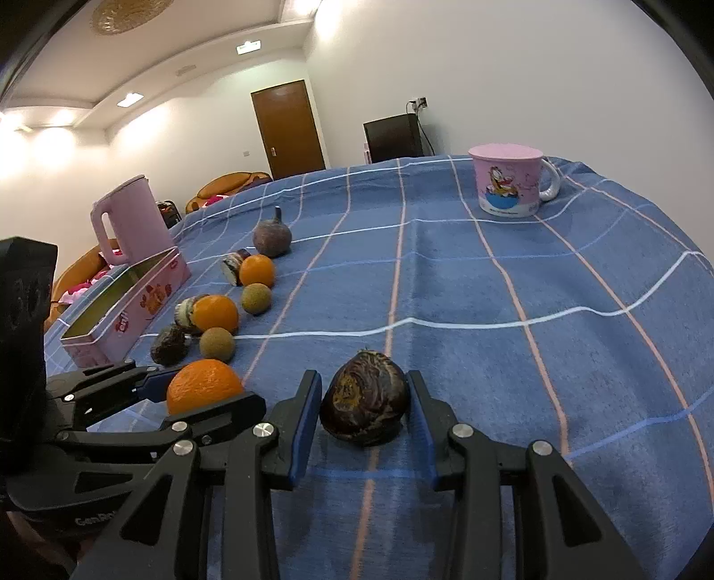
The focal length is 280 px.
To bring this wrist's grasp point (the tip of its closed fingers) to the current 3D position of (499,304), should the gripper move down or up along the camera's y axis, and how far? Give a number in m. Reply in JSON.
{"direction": "up", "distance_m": 0.038}

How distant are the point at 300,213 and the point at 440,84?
1.364 meters

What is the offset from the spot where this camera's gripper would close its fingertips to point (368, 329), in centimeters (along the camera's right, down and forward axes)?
(0.4, -2.2, 4.6)

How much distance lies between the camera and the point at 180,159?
3174 mm

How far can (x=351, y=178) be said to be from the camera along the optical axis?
431mm

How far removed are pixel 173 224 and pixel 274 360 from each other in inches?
171.41

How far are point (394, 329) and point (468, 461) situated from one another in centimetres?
10.9

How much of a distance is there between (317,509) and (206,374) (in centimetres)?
8.3

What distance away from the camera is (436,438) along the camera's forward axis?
7.4cm

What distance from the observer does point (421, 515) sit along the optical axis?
81 mm

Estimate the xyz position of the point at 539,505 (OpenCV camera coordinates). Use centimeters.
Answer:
(4.3, 4.8, 4.2)

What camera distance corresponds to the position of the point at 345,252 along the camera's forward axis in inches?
11.00

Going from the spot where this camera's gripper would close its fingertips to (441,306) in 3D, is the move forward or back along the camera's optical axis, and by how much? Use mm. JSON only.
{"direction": "forward", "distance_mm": 50}

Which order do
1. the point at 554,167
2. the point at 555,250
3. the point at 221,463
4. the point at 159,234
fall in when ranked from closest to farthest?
the point at 221,463
the point at 555,250
the point at 554,167
the point at 159,234

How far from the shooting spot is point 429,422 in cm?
8.2

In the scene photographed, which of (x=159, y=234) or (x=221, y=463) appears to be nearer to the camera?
(x=221, y=463)

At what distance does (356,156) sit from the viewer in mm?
2852

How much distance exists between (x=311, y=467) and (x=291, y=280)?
0.183 meters

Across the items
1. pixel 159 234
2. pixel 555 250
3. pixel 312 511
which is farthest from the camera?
pixel 159 234

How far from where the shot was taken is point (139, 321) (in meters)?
0.244

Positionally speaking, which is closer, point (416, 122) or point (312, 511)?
point (312, 511)

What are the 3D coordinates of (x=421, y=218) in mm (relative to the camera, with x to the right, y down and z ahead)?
(76, -111, 324)

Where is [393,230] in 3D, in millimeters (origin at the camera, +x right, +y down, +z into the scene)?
(38, -86, 301)

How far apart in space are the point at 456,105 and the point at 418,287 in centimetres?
144.8

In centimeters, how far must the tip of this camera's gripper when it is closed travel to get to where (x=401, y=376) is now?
3.0

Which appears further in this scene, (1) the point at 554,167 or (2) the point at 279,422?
(1) the point at 554,167

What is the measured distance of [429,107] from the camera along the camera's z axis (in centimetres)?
130.1
